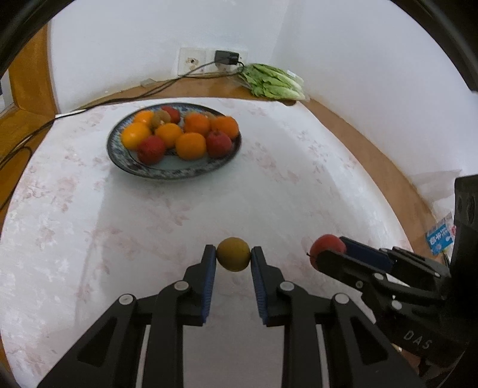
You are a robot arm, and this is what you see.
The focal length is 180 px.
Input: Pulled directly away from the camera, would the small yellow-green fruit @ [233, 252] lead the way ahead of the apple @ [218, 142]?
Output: No
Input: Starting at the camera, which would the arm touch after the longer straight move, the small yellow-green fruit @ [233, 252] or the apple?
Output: The apple
